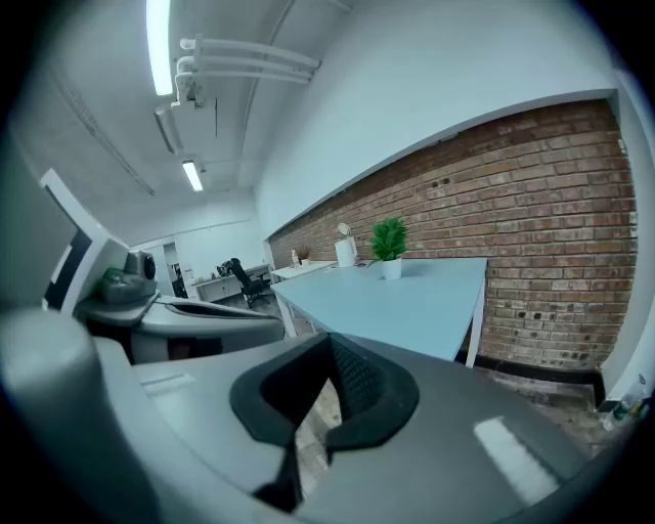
Can you tell me whether the point at x=301, y=223 or the point at x=356, y=232 is closer to the camera?
The point at x=356, y=232
How far off is the point at x=302, y=219 from whoever took this picture?
7.0 feet
Looking at this photo, what's the depth of the point at x=312, y=242?
6.7 feet
